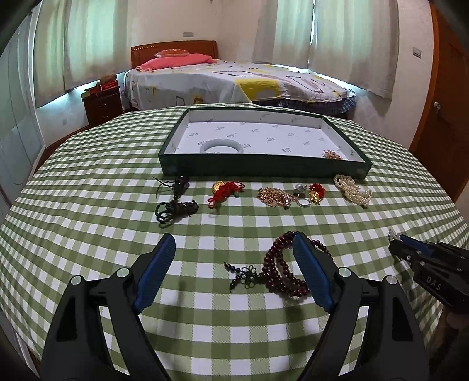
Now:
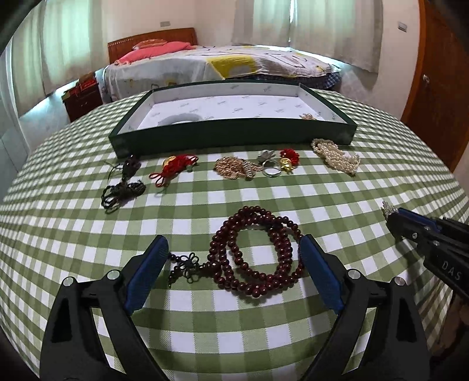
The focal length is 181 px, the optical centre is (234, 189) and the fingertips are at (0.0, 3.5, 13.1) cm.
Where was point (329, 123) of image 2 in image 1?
[349, 162]
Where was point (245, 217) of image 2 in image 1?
[288, 239]
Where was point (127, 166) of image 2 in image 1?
[179, 185]
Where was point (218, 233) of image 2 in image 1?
[270, 250]
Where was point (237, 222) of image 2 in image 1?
[283, 242]
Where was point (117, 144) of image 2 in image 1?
[165, 163]
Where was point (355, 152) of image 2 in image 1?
[368, 186]
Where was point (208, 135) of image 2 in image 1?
[251, 166]
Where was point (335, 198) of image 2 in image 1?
[351, 226]
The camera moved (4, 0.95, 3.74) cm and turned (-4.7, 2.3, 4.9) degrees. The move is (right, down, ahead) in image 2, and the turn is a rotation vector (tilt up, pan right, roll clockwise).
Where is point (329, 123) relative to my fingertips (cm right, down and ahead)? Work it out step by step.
Same point in image 1: (349, 162)
Lens distortion: too large to triangulate
Estimated depth ≈ 19.4 cm
Right of the camera ≈ 11.9 cm
Down from the camera ≈ -8.3 cm
Offset = (right, down, depth) - fingertips = (11.9, -8.3, 19.4) - (0.0, 3.5, 13.1) = (11.9, -11.8, 6.3) cm
Between the fingers? no
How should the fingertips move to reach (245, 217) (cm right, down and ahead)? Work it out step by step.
Same point in image 1: (288, 239)
Lens distortion: too large to triangulate
Estimated depth ≈ 13.3 cm
Right of the camera = (x - centre x) * depth / focal length = (245 - 234) * 13.3 / 181 = 0.8 cm
Down from the camera = (y - centre y) * depth / focal length = (217 - 189) * 13.3 / 181 = 2.1 cm
Offset = (right, down, depth) - fingertips = (0.8, 2.1, 13.3) - (0.0, 3.5, 13.1) = (0.8, -1.4, 0.2) cm
Between the fingers? maybe
